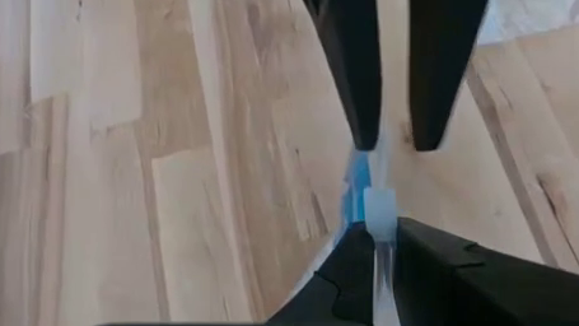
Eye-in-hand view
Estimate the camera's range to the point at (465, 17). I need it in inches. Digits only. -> 3.7
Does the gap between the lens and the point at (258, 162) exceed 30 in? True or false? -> false
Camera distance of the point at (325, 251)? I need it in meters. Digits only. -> 0.248
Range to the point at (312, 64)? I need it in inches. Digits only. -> 11.6
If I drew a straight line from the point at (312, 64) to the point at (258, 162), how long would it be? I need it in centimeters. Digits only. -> 8.0
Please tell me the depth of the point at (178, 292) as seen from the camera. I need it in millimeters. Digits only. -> 259
